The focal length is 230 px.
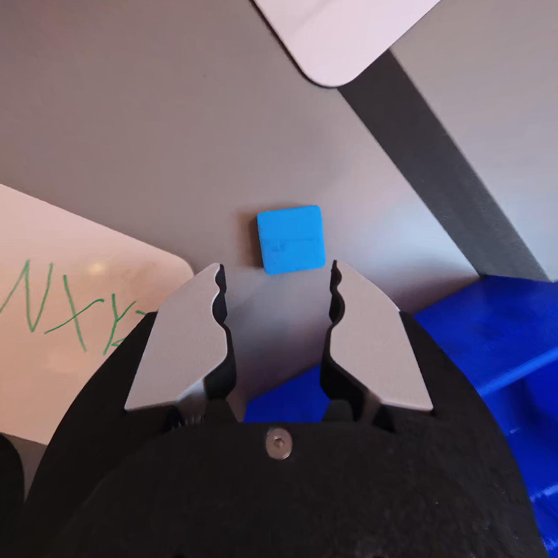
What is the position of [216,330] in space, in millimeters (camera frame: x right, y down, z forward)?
(-22, 18, 82)

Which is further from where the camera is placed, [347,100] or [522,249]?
[522,249]

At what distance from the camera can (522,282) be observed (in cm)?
18.4

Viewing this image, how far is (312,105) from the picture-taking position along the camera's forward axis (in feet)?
0.603

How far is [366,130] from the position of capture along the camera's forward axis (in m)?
0.190

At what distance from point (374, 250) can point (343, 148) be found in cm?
9.0

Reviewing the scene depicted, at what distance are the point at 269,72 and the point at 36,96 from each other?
173 mm

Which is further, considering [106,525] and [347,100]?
[347,100]

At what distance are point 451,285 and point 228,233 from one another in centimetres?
21.4

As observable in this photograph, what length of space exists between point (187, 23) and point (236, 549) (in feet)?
0.880

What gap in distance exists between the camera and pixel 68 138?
179 millimetres

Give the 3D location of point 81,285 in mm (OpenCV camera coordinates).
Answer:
(-171, 6, 203)

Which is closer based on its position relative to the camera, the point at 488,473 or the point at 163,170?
the point at 488,473

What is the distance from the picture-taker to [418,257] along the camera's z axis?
0.705ft

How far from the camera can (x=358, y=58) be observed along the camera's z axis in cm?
17.5

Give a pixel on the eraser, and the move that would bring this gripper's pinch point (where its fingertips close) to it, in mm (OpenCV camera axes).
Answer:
(290, 239), offset (9, -23, 41)

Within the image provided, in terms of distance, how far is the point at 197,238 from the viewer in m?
0.201

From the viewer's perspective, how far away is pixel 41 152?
180 mm
